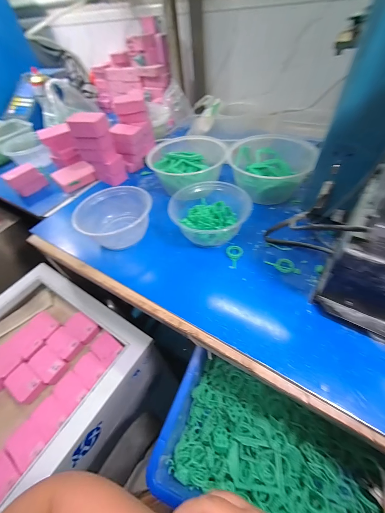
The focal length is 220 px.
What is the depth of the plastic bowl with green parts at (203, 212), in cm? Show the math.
Endpoints: (167, 209), (252, 209)
True size ~ 15.4 cm
Apparent size = 252 - 167 = 85 px
Depth = focal length * true size / apparent size = 220 * 15.4 / 85 = 39.9 cm
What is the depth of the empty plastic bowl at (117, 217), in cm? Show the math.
Endpoints: (71, 217), (149, 217)
True size ~ 14.7 cm
Apparent size = 149 - 71 = 78 px
Depth = focal length * true size / apparent size = 220 * 14.7 / 78 = 41.5 cm
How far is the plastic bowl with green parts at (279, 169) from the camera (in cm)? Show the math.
Endpoints: (227, 157), (318, 157)
True size ~ 19.0 cm
Apparent size = 318 - 227 = 91 px
Depth = focal length * true size / apparent size = 220 * 19.0 / 91 = 45.9 cm
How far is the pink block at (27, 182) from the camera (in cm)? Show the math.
Endpoints: (12, 188), (38, 170)
True size ~ 8.3 cm
Apparent size = sqrt((38 - 12)**2 + (188 - 170)**2) = 32 px
Depth = focal length * true size / apparent size = 220 * 8.3 / 32 = 57.1 cm
